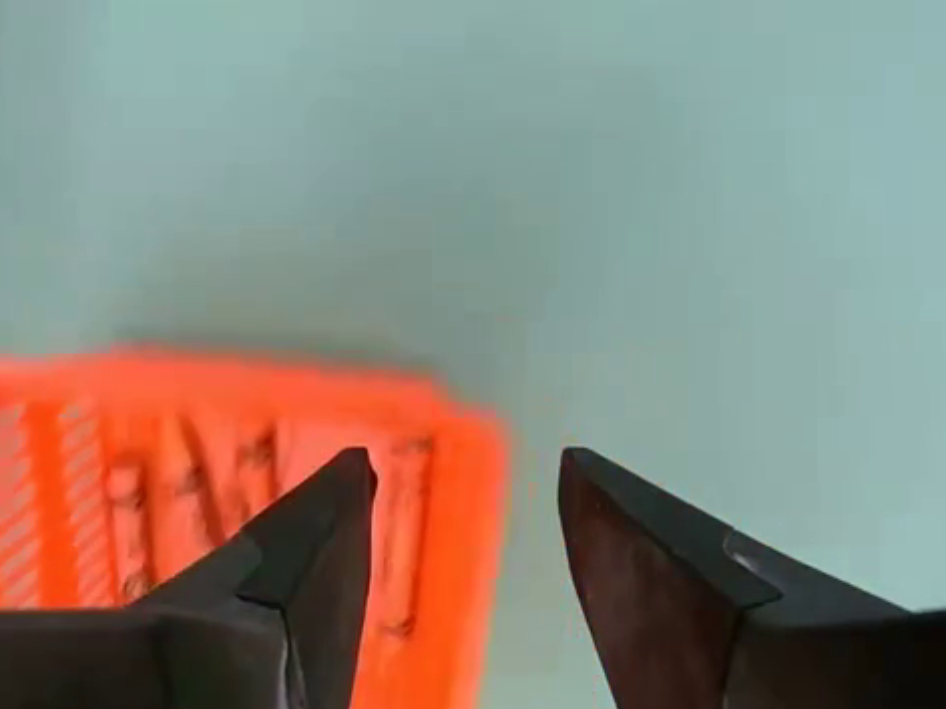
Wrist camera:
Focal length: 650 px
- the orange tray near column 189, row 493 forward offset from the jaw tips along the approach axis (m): 0.052
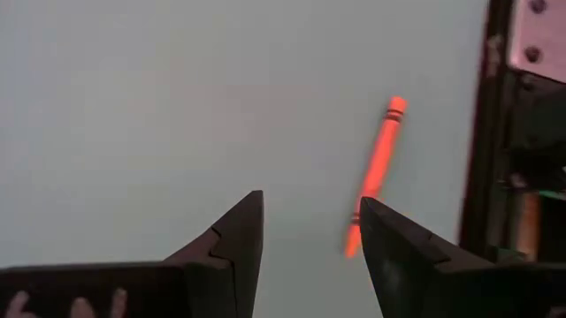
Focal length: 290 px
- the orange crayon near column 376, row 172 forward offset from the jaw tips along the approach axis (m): 0.037
